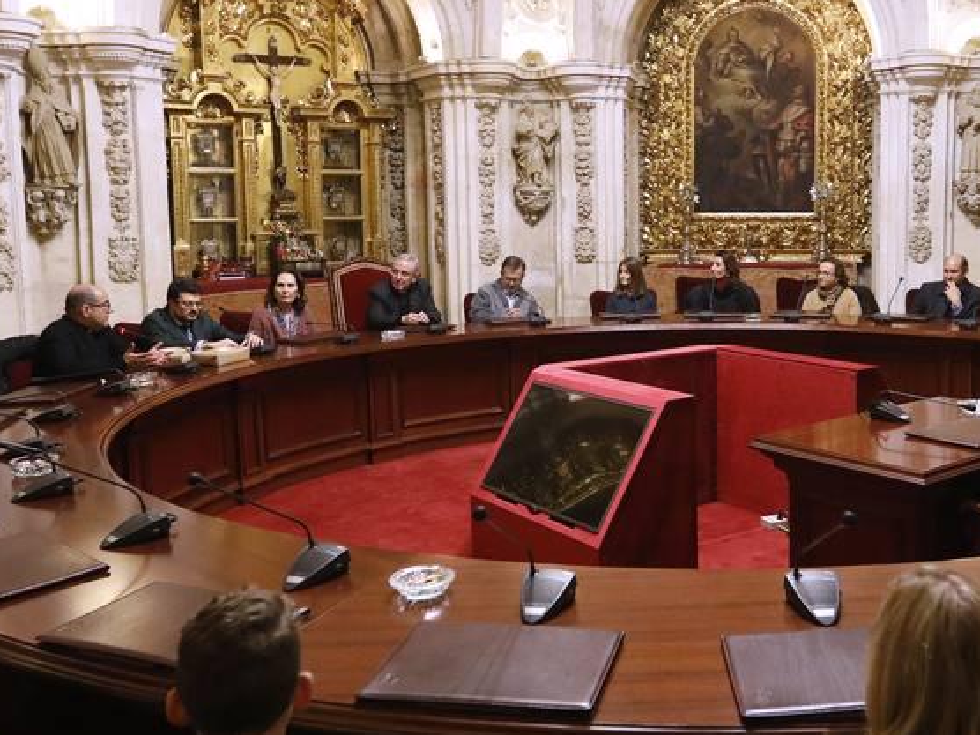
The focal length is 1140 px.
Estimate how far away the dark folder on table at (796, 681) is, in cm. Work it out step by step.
Edge pixels: (727, 673), (868, 662)
Physical size across the line of sight ≈ 27.2 cm
Size in pixels = √((868 − 727)² + (673 − 662)²) = 141 px
Depth = focal length × physical size ÷ size in pixels = 1140 × 27.2 ÷ 141 = 219.9 cm
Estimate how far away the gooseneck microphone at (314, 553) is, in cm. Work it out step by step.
Edge pixels: (186, 477), (345, 575)
Physical size across the line of sight ≈ 45.5 cm
Size in pixels = √((345 − 186)² + (575 − 477)²) = 187 px
Depth = focal length × physical size ÷ size in pixels = 1140 × 45.5 ÷ 187 = 277.4 cm
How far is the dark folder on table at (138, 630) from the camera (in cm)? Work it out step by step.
Edge pixels: (39, 642), (215, 591)
Physical size across the line of sight ≈ 38.8 cm
Size in pixels = √((215 − 39)² + (642 − 591)²) = 183 px
Depth = focal length × physical size ÷ size in pixels = 1140 × 38.8 ÷ 183 = 241.7 cm
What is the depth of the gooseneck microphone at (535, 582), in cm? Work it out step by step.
Edge pixels: (473, 499), (549, 621)
Physical size across the line of sight ≈ 32.9 cm
Size in pixels = √((549 − 473)² + (621 − 499)²) = 144 px
Depth = focal length × physical size ÷ size in pixels = 1140 × 32.9 ÷ 144 = 260.5 cm
